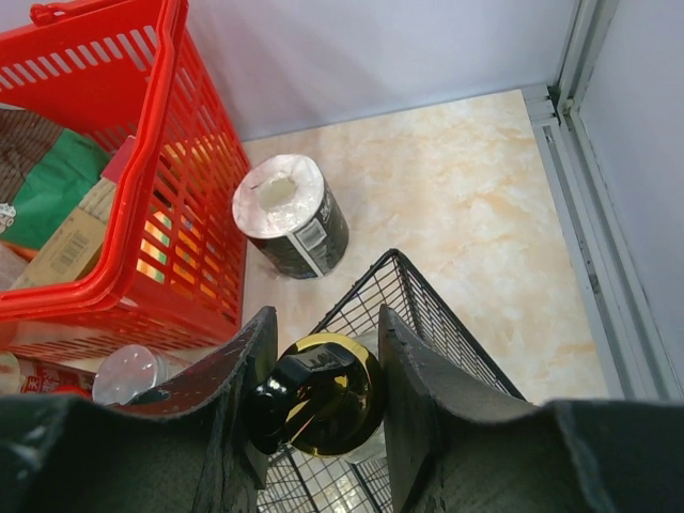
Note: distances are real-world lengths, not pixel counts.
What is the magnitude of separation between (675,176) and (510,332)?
20.0 cm

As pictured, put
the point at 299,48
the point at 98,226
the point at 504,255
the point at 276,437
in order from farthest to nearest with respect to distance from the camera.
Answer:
the point at 299,48, the point at 504,255, the point at 98,226, the point at 276,437

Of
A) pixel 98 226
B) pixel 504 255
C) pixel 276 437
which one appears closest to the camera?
pixel 276 437

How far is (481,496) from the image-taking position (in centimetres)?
5.3

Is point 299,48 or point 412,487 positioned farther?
point 299,48

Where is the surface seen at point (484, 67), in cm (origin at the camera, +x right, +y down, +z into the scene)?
(18.0, -24.2, 52.4)

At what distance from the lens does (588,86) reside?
0.511 metres

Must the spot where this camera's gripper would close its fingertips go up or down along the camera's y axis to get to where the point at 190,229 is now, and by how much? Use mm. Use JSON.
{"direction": "up", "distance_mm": 48}

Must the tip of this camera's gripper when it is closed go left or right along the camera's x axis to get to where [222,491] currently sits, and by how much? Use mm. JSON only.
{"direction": "left", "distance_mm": 17}

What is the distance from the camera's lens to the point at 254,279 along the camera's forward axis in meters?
0.502

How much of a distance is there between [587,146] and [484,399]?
548 mm

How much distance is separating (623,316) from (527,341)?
10.9 centimetres

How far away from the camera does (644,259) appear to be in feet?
1.424

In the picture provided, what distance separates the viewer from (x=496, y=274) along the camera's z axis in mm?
436

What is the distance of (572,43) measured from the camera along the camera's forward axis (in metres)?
0.477

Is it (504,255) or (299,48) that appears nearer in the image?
(504,255)

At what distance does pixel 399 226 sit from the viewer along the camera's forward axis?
488mm

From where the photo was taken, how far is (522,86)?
1.791ft

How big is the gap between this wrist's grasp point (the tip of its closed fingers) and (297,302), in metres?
0.332

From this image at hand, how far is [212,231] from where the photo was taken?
42.3cm

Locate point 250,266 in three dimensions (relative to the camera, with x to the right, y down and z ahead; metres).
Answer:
(-0.111, 0.008, 0.511)

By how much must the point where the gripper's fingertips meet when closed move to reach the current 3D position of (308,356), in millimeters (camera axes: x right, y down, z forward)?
(-5, 5, -42)

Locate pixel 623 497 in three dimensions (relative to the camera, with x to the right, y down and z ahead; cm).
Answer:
(2.0, 1.7, 3.0)

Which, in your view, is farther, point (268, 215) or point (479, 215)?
point (479, 215)

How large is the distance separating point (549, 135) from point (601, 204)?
4.16 inches

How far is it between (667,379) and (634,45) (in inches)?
12.69

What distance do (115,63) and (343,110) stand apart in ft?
0.919
